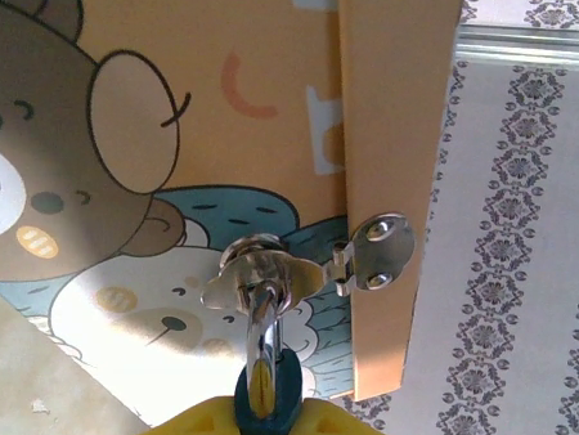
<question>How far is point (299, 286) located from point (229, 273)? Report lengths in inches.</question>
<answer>0.5in</answer>
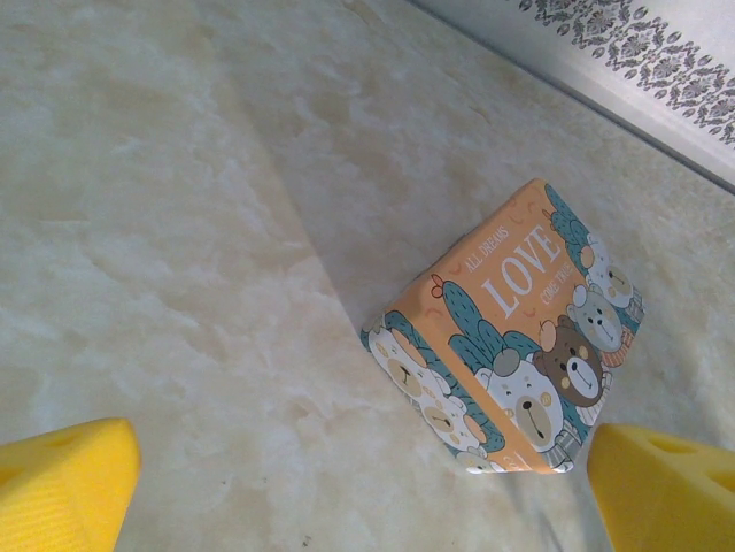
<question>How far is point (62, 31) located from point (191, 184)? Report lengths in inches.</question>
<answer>5.1in</answer>
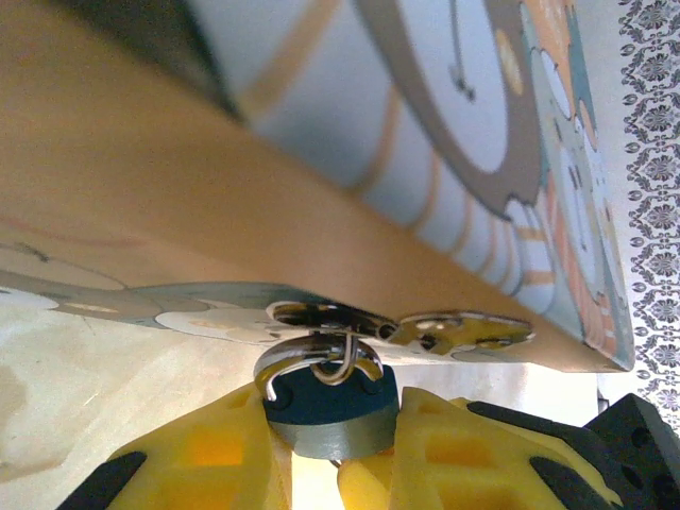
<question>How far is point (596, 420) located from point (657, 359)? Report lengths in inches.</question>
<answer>20.7in</answer>
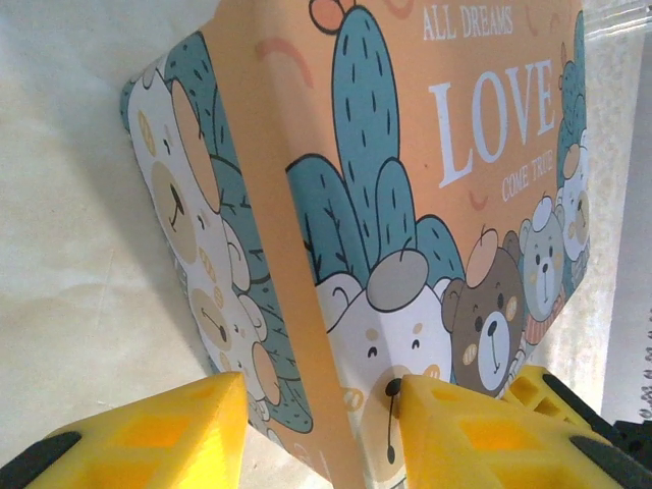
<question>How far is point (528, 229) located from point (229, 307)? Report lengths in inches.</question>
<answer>4.2in</answer>
